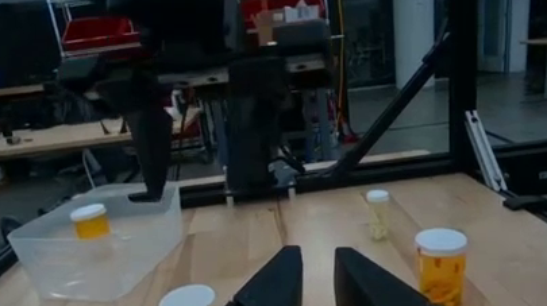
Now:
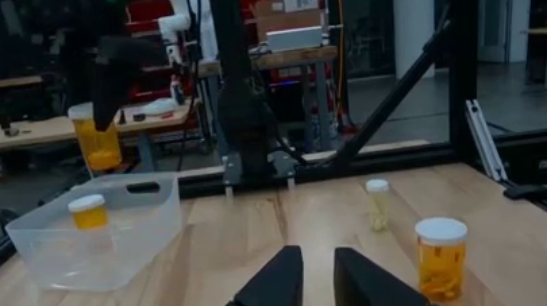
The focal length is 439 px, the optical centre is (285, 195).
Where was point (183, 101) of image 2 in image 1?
[184, 110]
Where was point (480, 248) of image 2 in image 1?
[480, 259]
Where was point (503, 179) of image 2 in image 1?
[502, 190]
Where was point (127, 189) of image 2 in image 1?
[129, 198]
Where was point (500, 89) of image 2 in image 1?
[499, 99]
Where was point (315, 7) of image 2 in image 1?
[316, 17]
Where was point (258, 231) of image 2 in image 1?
[259, 240]
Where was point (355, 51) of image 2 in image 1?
[356, 61]
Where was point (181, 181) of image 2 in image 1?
[182, 190]
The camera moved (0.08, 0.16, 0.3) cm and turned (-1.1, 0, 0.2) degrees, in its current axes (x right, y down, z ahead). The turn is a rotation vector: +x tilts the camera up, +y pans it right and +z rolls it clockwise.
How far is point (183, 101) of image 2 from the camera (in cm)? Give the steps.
Match in image 1: (184, 110)
Lens distortion: small
Without the rotation = (184, 110) rotated by (1.1, 0, -0.2) degrees = (183, 102)
Shift in y = 102 - 101 = 1 px, too small to triangulate
Depth: about 255.5 cm
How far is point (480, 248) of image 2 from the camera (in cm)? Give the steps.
Match in image 1: (480, 259)
Lens distortion: small
Without the rotation = (480, 259) rotated by (1.1, 0, -0.2) degrees = (480, 250)
Shift in y = 250 - 248 = 2 px, too small to triangulate
Depth: about 48.7 cm
